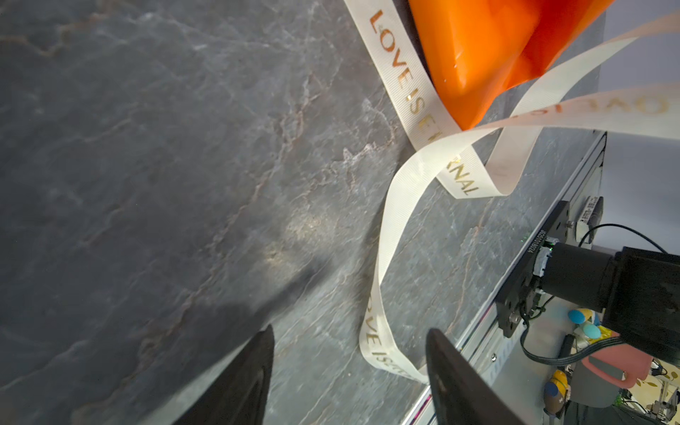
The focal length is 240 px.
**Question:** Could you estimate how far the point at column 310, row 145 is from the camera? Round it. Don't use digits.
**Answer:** Four inches.

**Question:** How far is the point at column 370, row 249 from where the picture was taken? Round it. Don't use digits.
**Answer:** Five inches.

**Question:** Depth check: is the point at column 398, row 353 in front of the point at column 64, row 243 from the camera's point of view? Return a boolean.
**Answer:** False

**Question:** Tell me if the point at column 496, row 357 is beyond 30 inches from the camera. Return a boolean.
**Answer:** False

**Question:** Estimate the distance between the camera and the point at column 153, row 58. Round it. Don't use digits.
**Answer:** Three inches.

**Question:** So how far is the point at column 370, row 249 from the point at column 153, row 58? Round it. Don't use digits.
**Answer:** Five inches.

